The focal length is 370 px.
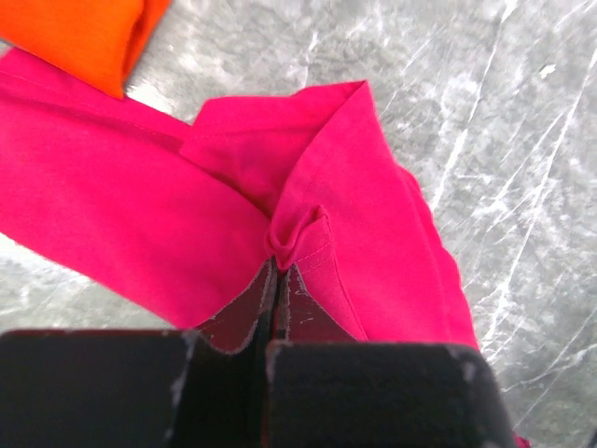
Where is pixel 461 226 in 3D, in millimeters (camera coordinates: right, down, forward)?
(128, 0, 283)

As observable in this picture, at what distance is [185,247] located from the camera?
0.20m

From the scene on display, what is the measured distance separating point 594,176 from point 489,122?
0.14 m

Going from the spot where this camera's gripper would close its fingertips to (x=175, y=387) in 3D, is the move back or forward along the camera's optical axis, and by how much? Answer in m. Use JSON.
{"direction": "back", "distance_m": 0.115}

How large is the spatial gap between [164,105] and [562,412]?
48.7 centimetres

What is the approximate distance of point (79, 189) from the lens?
0.591ft

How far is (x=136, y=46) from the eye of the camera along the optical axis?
171 millimetres

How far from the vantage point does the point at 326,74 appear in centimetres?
22.1

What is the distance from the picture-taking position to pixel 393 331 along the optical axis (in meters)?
0.23

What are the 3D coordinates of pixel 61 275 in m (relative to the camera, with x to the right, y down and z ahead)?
(-0.128, 0.027, 0.195)

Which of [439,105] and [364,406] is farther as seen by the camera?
[439,105]

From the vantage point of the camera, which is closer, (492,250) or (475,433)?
(475,433)

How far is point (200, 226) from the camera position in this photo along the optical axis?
0.660 ft

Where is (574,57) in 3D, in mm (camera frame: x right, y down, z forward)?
(218, -133, 285)

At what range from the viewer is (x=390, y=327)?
0.23 m

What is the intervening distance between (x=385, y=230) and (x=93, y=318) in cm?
17.7

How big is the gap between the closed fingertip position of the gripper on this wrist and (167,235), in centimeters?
8.1

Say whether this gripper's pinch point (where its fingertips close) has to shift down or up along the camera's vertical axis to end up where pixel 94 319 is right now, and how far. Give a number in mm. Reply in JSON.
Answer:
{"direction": "down", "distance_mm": 35}

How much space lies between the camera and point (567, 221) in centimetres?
32.5

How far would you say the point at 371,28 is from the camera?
22.4cm

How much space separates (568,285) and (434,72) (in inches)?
9.92

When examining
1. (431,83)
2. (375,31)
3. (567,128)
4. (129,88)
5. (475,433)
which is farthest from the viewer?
(567,128)

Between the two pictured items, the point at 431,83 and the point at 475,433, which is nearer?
the point at 475,433

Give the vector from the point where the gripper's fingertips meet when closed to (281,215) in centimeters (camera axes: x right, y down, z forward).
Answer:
(-0.2, -2.4, 4.3)

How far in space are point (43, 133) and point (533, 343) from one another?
1.375 ft

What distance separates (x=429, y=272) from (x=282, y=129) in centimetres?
12.8

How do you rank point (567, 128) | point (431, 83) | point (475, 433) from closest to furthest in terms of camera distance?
point (475, 433) < point (431, 83) < point (567, 128)
